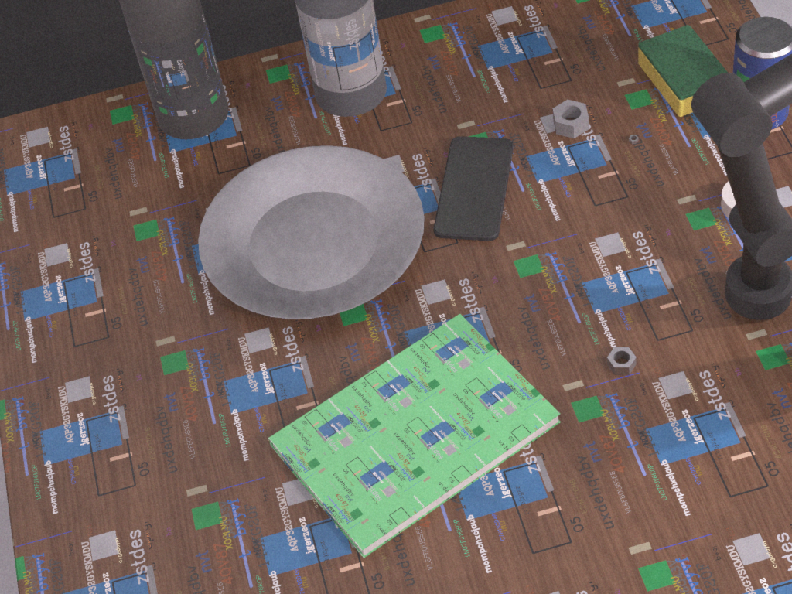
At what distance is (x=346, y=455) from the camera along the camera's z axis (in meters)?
1.591

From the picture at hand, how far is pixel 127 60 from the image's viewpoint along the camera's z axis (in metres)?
2.336

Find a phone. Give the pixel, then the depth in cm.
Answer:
[473,189], 180.4 cm

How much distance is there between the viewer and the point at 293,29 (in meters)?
2.371

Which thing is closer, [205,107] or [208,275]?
[208,275]

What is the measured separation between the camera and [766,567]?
4.860 ft

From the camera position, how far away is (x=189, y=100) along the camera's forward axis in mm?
1867

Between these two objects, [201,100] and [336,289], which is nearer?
[336,289]

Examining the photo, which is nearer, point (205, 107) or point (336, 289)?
point (336, 289)

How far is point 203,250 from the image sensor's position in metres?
1.772

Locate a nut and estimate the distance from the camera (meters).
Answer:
(568, 112), 1.862 meters

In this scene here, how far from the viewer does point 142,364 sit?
1.710 meters

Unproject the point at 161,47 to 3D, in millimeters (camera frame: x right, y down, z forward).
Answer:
(-266, -282, 1800)

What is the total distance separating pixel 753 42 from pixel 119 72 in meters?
1.007

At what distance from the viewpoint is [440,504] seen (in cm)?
156.1

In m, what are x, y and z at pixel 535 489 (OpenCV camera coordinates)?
(0.137, 0.189, 1.560)

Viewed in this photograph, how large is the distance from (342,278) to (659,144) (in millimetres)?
401

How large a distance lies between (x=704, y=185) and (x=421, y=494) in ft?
1.659
